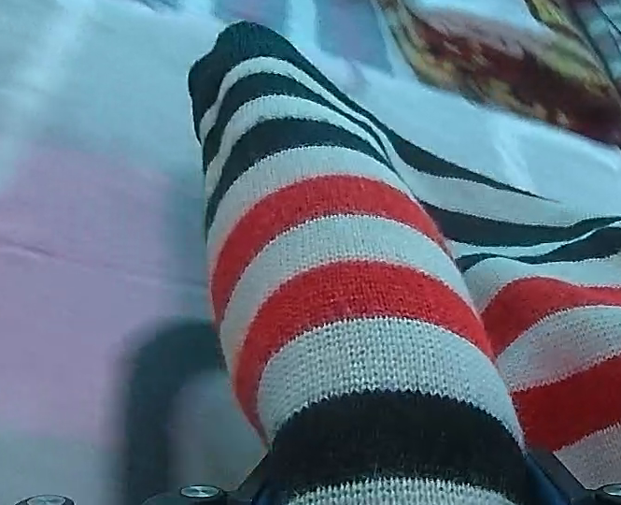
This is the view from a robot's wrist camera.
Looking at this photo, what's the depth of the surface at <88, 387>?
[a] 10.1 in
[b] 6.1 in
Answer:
a
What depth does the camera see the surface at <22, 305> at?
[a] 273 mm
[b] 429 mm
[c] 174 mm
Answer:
a
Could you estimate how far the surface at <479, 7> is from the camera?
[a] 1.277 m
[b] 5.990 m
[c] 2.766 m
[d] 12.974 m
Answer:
a
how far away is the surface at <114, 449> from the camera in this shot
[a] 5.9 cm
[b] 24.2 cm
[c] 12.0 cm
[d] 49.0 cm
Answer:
b
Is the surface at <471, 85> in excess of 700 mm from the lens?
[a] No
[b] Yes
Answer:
b
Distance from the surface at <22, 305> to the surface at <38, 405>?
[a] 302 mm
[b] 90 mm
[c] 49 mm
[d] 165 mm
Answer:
c
